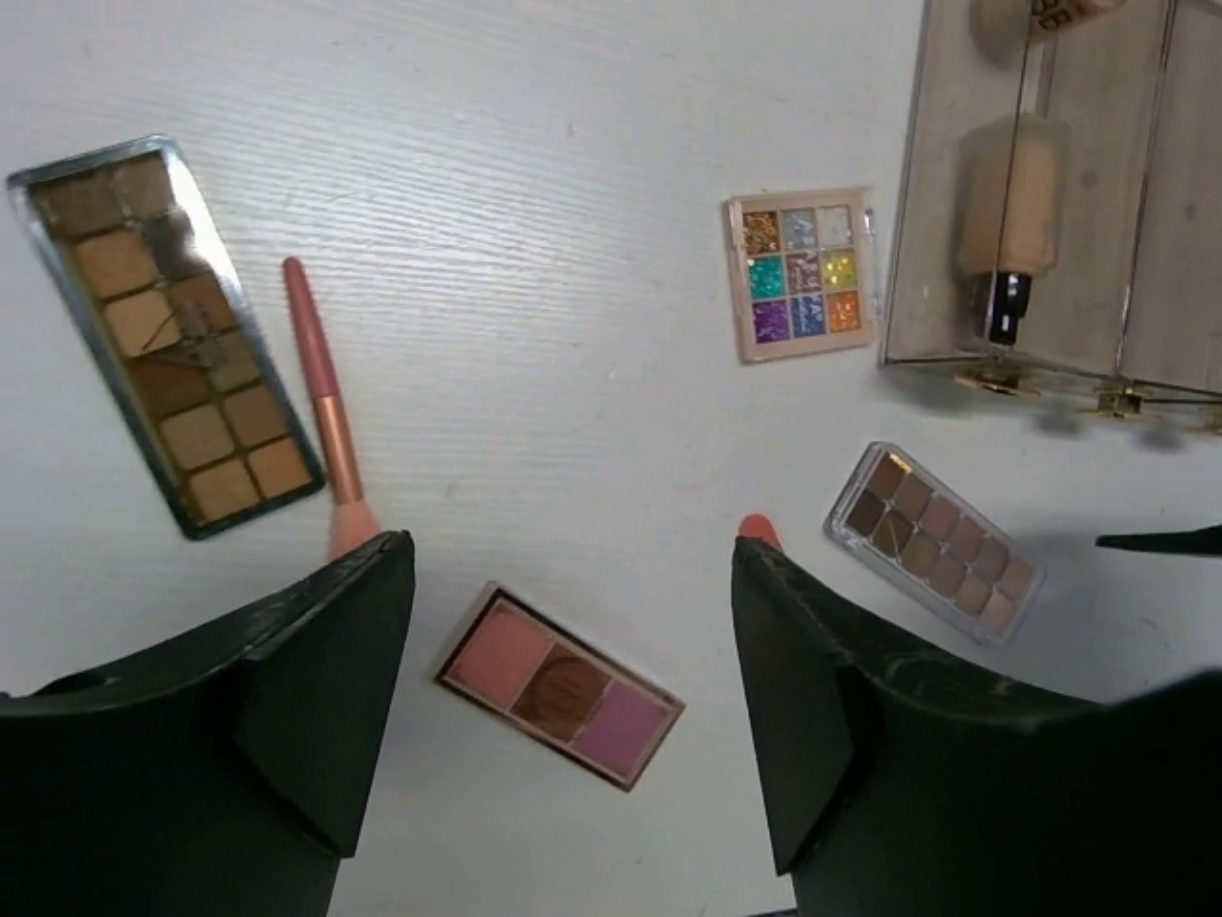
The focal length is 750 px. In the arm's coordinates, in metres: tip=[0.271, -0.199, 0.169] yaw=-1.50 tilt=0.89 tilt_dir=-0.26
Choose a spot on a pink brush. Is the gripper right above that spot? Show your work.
Pink brush: pixel (354, 524)
Spot straight below the gripper: (438, 485)
Offset right in the image ≈ -0.032 m
Offset up in the image ≈ -0.014 m
Image right, in the arm's axes = (cos(yaw), sin(yaw)) = (cos(-1.50), sin(-1.50)) = (0.071, -0.997)
Image up, in the arm's axes = (-sin(yaw), cos(yaw)) = (0.997, 0.071)
Move = offset right * image right + offset up * image up = -0.032 * (0.071, -0.997) + (-0.014) * (0.997, 0.071) = (-0.016, 0.031) m
Goal = tip + move = (0.271, -0.199) + (-0.016, 0.031) = (0.255, -0.168) m
Distance to move = sqrt((-0.016)^2 + 0.031^2) = 0.035 m
Lined up (within 0.02 m)? 0.035 >= 0.02, so no
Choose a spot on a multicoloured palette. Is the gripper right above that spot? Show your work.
Multicoloured palette: pixel (799, 276)
Spot straight below the gripper: (438, 485)
Offset right in the image ≈ 0.158 m
Offset up in the image ≈ 0.089 m
Image right, in the arm's axes = (cos(yaw), sin(yaw)) = (cos(-1.50), sin(-1.50)) = (0.071, -0.997)
Image up, in the arm's axes = (-sin(yaw), cos(yaw)) = (0.997, 0.071)
Move = offset right * image right + offset up * image up = 0.158 * (0.071, -0.997) + 0.089 * (0.997, 0.071) = (0.100, -0.151) m
Goal = tip + move = (0.271, -0.199) + (0.100, -0.151) = (0.371, -0.350) m
Distance to move = sqrt(0.100^2 + (-0.151)^2) = 0.181 m
Lined up (within 0.02 m)? 0.181 >= 0.02, so no
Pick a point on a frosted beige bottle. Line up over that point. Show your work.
Frosted beige bottle: pixel (1012, 161)
Spot straight below the gripper: (438, 485)
Offset right in the image ≈ 0.252 m
Offset up in the image ≈ 0.142 m
Image right, in the arm's axes = (cos(yaw), sin(yaw)) = (cos(-1.50), sin(-1.50)) = (0.071, -0.997)
Image up, in the arm's axes = (-sin(yaw), cos(yaw)) = (0.997, 0.071)
Move = offset right * image right + offset up * image up = 0.252 * (0.071, -0.997) + 0.142 * (0.997, 0.071) = (0.159, -0.241) m
Goal = tip + move = (0.271, -0.199) + (0.159, -0.241) = (0.430, -0.440) m
Distance to move = sqrt(0.159^2 + (-0.241)^2) = 0.289 m
Lined up before moving (within 0.02 m)? 0.289 >= 0.02, so no
